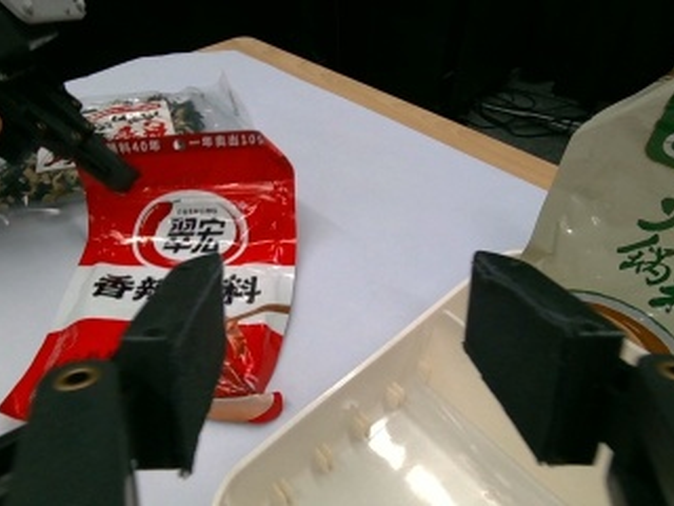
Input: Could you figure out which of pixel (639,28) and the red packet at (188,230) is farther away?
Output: pixel (639,28)
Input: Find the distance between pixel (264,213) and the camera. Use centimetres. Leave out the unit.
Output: 35.3
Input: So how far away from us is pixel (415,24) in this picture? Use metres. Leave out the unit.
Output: 1.490
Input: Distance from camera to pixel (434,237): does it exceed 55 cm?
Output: No.
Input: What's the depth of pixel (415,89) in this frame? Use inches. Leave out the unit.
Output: 64.3
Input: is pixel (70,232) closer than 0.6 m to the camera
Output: Yes.
